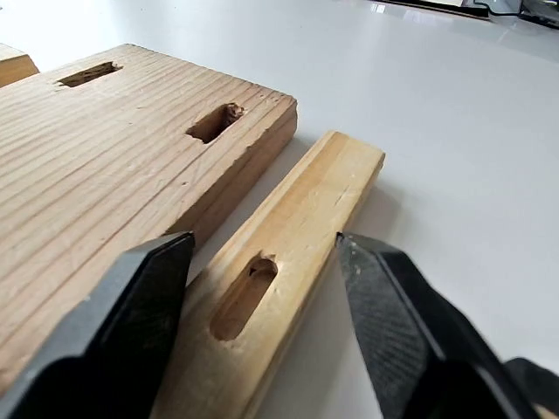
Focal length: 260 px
As seen in the photo, which lies farther from the camera: the slotted leg at (288, 261) or the spot at pixel (215, 101)?
a: the spot at pixel (215, 101) b: the slotted leg at (288, 261)
Answer: a: the spot at pixel (215, 101)
As seen in the photo, which lies farther from the camera: the spot at pixel (270, 275) or the spot at pixel (128, 298)?
a: the spot at pixel (128, 298) b: the spot at pixel (270, 275)
Answer: b: the spot at pixel (270, 275)
As seen in the photo, which lies farther from the camera: the spot at pixel (154, 285) or the spot at pixel (161, 156)?
a: the spot at pixel (154, 285) b: the spot at pixel (161, 156)
Answer: b: the spot at pixel (161, 156)
As seen in the photo, which lies farther from the camera: the spot at pixel (298, 147) or the spot at pixel (240, 298)?
a: the spot at pixel (298, 147) b: the spot at pixel (240, 298)
Answer: a: the spot at pixel (298, 147)
